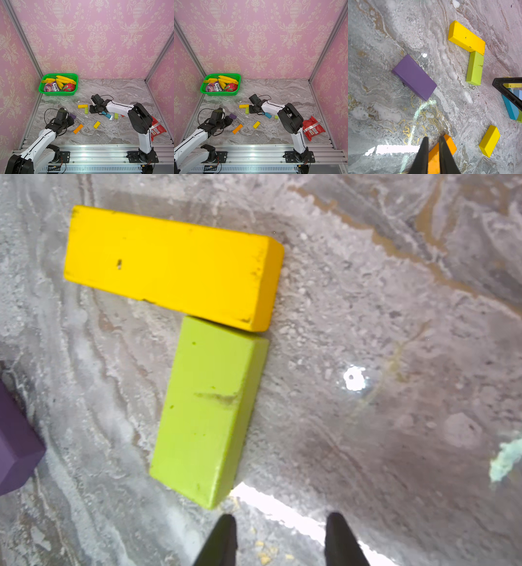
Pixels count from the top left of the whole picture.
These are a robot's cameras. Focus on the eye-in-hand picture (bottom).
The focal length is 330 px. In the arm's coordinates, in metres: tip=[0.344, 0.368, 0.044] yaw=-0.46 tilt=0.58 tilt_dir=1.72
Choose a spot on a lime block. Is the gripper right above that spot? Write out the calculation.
Lime block: at (209, 408)
Spot straight below the gripper: (305, 494)
Gap right in the image ≈ -0.032 m
Gap up in the image ≈ 0.030 m
Image right, in the arm's axes = (cos(yaw), sin(yaw)) = (cos(-0.46), sin(-0.46)) = (0.896, -0.444)
Image up, in the arm's axes = (-sin(yaw), cos(yaw)) = (0.444, 0.896)
Move = gap right × image right + gap up × image up = -0.032 × (0.896, -0.444) + 0.030 × (0.444, 0.896) = (-0.015, 0.041) m
New position = tip + move = (0.344, 0.368) + (-0.015, 0.041) = (0.329, 0.409) m
Length of the move = √((-0.015)² + 0.041²) = 0.044 m
Lined up (within 0.02 m)? 0.044 ≥ 0.02, so no
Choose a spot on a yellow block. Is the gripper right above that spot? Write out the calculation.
Yellow block: at (170, 267)
Spot straight below the gripper: (305, 494)
Gap right in the image ≈ -0.046 m
Gap up in the image ≈ 0.078 m
Image right, in the arm's axes = (cos(yaw), sin(yaw)) = (cos(-0.46), sin(-0.46)) = (0.896, -0.444)
Image up, in the arm's axes = (-sin(yaw), cos(yaw)) = (0.444, 0.896)
Move = gap right × image right + gap up × image up = -0.046 × (0.896, -0.444) + 0.078 × (0.444, 0.896) = (-0.007, 0.090) m
New position = tip + move = (0.344, 0.368) + (-0.007, 0.090) = (0.337, 0.458) m
Length of the move = √((-0.007)² + 0.090²) = 0.090 m
Lined up (within 0.02 m)? 0.090 ≥ 0.02, so no
